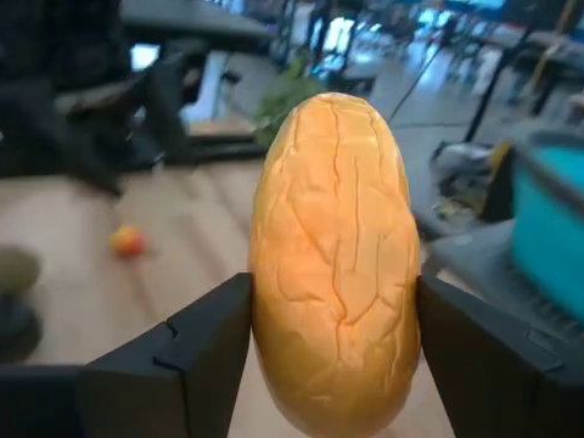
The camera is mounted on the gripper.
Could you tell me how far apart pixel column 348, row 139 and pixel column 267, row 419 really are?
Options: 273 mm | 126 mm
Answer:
273 mm
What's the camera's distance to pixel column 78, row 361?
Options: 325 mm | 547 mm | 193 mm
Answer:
325 mm
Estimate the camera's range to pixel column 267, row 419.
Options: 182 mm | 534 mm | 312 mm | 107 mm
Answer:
312 mm
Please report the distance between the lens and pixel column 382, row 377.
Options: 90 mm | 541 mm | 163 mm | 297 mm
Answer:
90 mm
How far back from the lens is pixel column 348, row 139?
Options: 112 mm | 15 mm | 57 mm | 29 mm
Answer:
112 mm
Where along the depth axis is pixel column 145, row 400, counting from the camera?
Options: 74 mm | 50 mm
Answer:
50 mm
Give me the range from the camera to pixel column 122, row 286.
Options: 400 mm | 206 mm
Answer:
400 mm
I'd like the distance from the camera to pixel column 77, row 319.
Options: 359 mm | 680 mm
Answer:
359 mm
